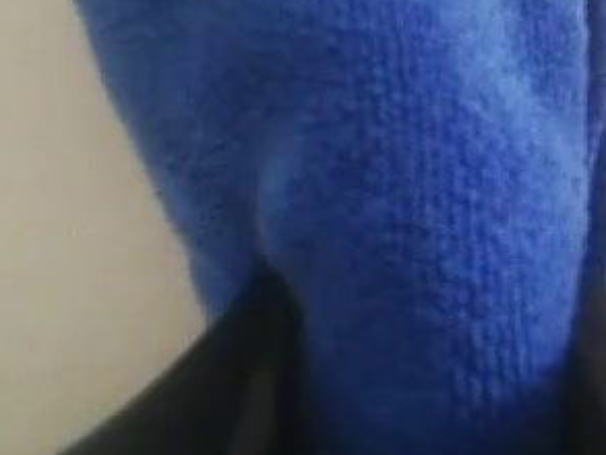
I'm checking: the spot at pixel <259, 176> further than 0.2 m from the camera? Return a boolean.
false
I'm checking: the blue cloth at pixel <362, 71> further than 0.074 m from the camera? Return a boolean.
true
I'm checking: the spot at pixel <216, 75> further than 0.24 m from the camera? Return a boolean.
false
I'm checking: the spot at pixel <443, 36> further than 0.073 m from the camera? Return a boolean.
true
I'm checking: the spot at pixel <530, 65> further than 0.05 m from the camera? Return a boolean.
true
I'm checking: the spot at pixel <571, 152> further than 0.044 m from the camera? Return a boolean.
true
